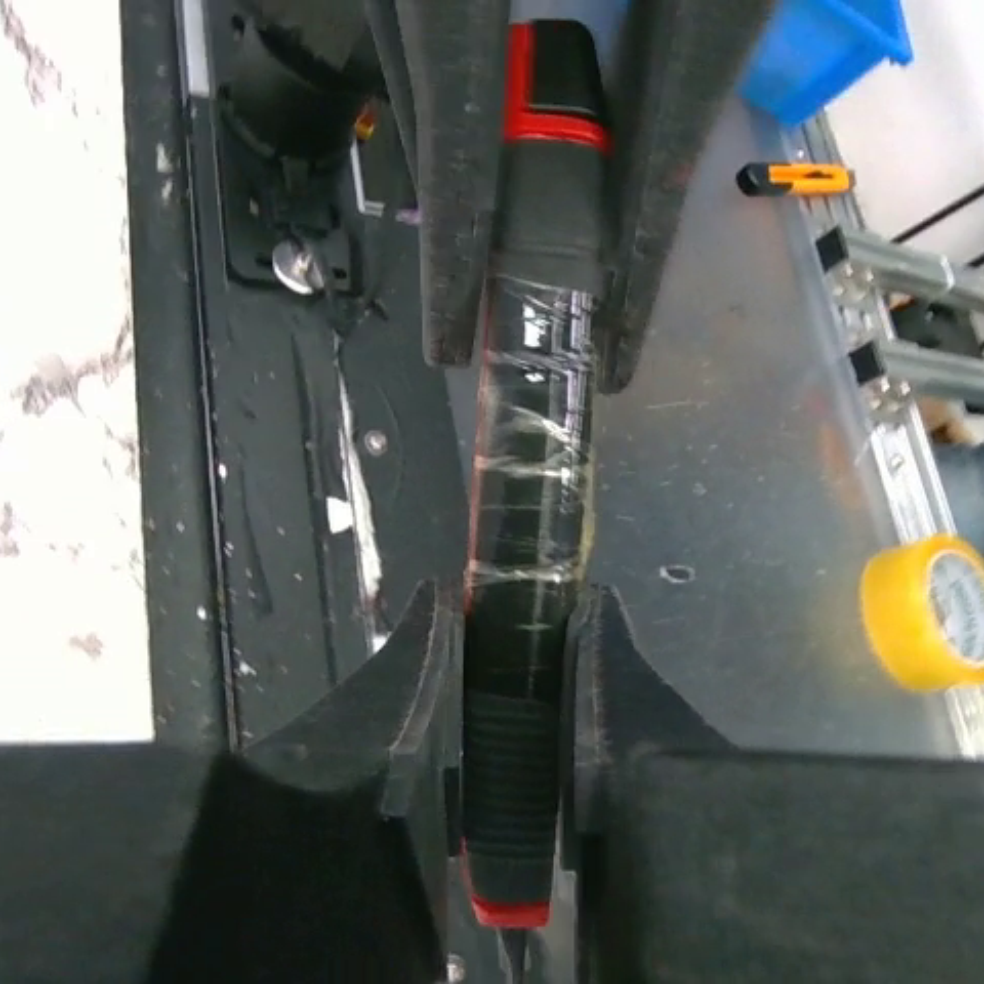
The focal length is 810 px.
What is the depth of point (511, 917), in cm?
12.5
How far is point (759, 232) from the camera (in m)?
0.666
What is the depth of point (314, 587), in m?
0.364
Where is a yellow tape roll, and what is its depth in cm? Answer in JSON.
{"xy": [929, 593], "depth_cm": 56.6}
